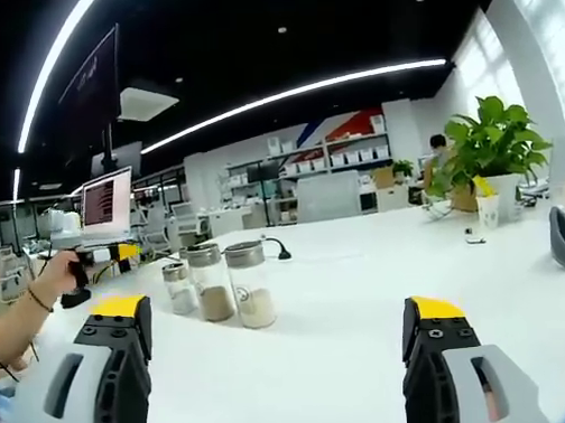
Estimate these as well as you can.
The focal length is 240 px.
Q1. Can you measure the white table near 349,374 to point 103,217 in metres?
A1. 0.899 m.

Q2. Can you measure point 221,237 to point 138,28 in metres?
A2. 2.126 m.

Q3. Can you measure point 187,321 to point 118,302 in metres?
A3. 0.305 m.

